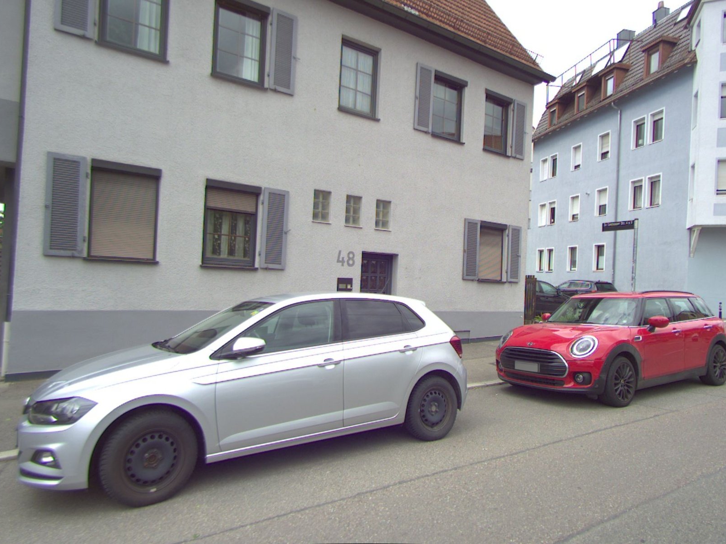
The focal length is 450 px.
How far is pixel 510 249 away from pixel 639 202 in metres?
15.4

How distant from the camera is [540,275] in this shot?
30.4 meters

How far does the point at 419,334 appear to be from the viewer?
4470mm

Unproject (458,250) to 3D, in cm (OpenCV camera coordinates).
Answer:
(226, -49, 1058)

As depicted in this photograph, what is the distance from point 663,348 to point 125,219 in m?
8.20

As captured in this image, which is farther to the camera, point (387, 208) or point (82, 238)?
point (387, 208)

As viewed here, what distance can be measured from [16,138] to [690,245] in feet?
78.1

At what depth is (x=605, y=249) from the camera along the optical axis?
2470 cm

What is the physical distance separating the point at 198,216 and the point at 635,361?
6.94 metres

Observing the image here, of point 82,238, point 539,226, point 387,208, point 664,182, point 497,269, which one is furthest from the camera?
point 539,226

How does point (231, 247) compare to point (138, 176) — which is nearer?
point (138, 176)

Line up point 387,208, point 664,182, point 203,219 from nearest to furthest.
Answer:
point 203,219 < point 387,208 < point 664,182

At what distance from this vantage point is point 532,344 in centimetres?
599

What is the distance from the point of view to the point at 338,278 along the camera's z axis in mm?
8991

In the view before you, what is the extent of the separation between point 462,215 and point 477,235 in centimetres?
73

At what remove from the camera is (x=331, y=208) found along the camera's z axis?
885 centimetres

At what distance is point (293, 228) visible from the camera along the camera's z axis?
8401 millimetres

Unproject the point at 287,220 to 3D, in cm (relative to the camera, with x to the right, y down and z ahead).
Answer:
(-141, -93, 838)

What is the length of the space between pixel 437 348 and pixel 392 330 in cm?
61

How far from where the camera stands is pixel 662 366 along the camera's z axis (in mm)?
6276

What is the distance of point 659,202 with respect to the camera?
2145cm

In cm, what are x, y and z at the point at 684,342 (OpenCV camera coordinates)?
(475, 101, 655)

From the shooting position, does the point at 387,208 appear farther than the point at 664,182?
No
